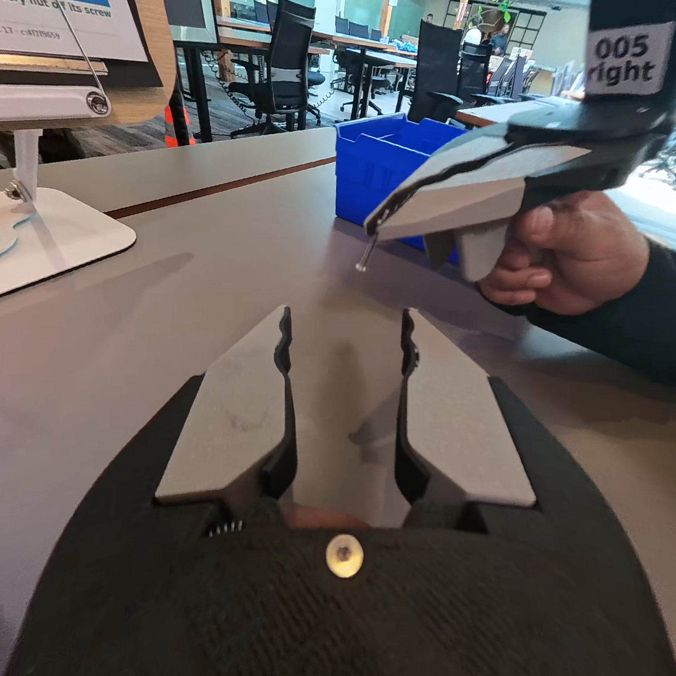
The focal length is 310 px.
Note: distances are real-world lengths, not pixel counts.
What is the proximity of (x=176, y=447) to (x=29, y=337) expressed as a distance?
0.729 feet

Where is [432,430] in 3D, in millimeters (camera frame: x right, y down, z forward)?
(23, 22, 75)

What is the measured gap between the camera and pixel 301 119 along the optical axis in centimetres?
320.1

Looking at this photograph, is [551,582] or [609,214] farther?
[609,214]

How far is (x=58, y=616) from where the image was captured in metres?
0.05

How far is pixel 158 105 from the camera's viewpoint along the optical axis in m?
0.25

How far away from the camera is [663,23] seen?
0.13 metres

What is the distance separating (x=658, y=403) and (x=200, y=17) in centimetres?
93.6

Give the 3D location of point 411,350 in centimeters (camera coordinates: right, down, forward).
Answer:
(2.5, 0.4, 10.3)

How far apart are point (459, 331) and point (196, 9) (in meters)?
0.80

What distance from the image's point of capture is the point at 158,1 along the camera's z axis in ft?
0.74

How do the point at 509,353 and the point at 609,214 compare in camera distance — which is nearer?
the point at 609,214

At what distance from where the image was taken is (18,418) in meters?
0.18

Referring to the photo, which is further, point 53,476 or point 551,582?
point 53,476

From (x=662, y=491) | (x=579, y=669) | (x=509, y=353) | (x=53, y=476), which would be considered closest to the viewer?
(x=579, y=669)

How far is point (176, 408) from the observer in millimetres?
83

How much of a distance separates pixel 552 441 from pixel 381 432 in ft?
0.44

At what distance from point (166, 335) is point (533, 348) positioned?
1.010ft

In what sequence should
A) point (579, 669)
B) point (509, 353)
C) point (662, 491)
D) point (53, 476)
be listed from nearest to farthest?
point (579, 669)
point (53, 476)
point (662, 491)
point (509, 353)

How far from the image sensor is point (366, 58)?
3538 millimetres

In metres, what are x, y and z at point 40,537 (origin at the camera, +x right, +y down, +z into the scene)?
(-0.130, 0.088, 0.141)

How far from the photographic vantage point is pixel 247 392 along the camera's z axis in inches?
3.45

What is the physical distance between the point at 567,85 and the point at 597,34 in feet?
18.31
